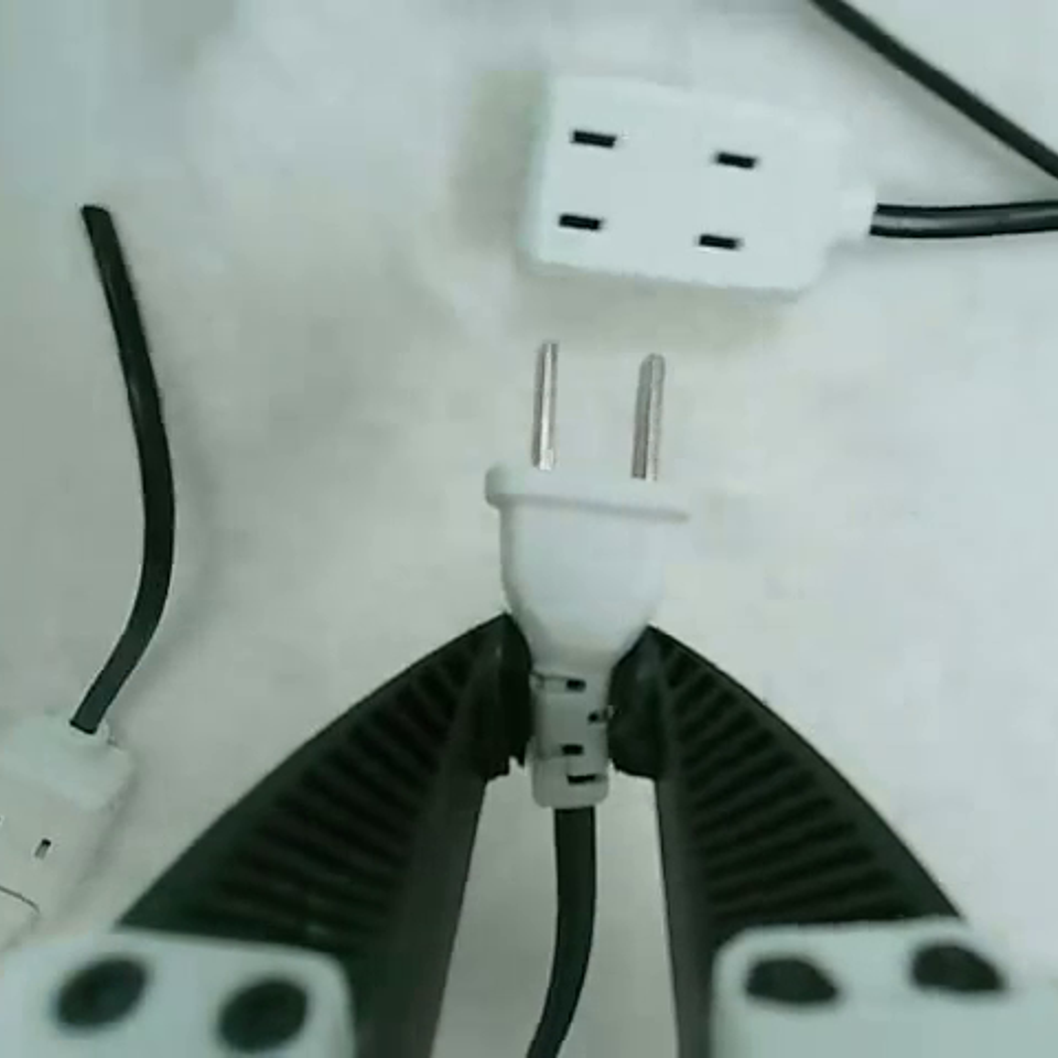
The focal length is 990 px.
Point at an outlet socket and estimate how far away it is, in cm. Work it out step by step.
Pixel: (675, 186)
Opposite edges: (530, 166), (873, 211)
Apparent size = √((873 - 530)² + (211 - 166)²) = 346 px
Real size ≈ 5.5 cm
Depth = focal length · real size / apparent size = 990 · 5.5 / 346 = 15.7 cm
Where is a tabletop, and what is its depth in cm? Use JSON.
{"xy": [1028, 574], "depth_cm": 19.7}
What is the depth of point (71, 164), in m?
0.174
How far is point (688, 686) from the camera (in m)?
0.120
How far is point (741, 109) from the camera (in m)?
0.147
